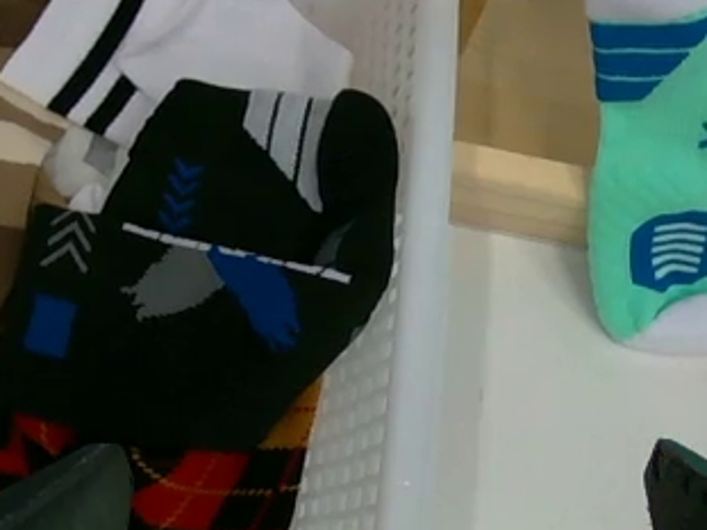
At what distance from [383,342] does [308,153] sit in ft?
0.31

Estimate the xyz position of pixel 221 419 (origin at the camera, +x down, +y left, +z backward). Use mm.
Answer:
(59, 50, -336)

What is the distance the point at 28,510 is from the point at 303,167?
0.27 meters

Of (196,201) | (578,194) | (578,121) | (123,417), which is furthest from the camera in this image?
(578,121)

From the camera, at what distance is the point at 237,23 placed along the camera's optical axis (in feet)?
1.41

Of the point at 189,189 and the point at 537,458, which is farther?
the point at 537,458

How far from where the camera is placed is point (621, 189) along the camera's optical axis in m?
0.38

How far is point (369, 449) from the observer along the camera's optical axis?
0.31 meters

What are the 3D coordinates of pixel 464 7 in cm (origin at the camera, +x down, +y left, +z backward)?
(-12.1, -5.3, -43.5)

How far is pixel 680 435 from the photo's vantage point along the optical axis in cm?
41.7

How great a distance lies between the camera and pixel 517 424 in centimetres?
40.7

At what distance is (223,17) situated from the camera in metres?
0.43

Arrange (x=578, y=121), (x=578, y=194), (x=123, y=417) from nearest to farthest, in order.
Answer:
(x=123, y=417) → (x=578, y=194) → (x=578, y=121)

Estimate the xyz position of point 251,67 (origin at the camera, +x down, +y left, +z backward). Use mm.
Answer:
(-92, 48, -427)

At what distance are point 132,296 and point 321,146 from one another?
0.314ft

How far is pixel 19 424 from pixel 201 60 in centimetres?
18.5

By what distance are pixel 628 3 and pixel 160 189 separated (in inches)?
7.57

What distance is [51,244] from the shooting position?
343 millimetres

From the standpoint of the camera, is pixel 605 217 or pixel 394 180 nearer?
pixel 394 180

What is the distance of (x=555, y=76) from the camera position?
1.565ft

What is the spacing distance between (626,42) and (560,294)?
5.30 inches

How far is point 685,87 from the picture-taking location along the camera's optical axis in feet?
1.15

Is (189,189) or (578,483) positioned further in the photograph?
(578,483)
